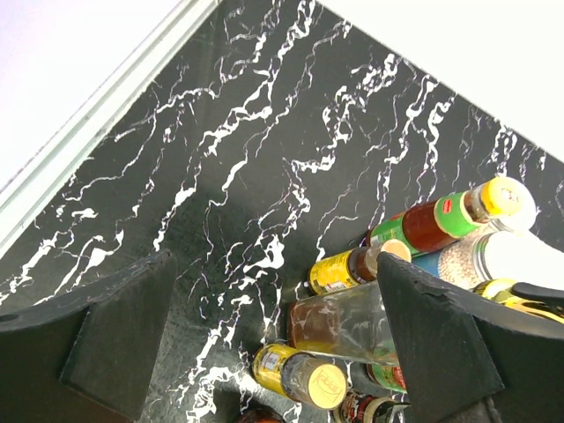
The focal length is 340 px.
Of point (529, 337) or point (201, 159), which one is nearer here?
point (529, 337)

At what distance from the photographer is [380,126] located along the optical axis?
0.512m

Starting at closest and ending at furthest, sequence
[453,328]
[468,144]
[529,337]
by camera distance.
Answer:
[529,337]
[453,328]
[468,144]

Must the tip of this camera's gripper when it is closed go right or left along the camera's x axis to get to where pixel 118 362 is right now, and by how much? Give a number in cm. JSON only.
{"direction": "left", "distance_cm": 4.4}

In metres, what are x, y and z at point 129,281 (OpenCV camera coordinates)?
(-0.046, 0.020, 0.102)

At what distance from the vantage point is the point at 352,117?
0.502 metres

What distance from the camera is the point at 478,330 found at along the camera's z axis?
0.076 m

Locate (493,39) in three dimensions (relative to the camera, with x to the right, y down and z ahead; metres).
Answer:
(0.305, -0.255, 0.492)

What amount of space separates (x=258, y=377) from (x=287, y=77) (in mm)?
389

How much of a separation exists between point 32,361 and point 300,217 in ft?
1.225

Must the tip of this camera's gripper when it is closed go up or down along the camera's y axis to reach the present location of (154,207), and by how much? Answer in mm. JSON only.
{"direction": "up", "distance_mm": 27}

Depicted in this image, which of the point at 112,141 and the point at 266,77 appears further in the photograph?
the point at 266,77

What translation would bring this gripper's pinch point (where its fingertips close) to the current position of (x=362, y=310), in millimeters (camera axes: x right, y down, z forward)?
(56, 46, 84)

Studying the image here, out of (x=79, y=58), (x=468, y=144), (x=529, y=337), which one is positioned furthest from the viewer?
(x=468, y=144)

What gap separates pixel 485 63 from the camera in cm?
52.7

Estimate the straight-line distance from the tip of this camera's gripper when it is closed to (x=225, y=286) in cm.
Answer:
24.3

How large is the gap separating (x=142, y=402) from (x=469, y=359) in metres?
0.101

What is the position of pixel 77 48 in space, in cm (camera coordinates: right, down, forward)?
(-22.4, -18.1, 37.1)

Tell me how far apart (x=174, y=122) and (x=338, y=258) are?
0.844 feet

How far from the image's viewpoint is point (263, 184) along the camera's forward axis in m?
0.427

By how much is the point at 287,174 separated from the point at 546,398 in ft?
1.287

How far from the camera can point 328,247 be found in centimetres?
42.7

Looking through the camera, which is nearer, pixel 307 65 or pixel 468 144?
pixel 307 65

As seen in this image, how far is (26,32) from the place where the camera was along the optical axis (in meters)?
0.302

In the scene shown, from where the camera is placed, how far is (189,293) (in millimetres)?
364

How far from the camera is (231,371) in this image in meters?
0.352

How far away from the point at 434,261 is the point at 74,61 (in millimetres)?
449
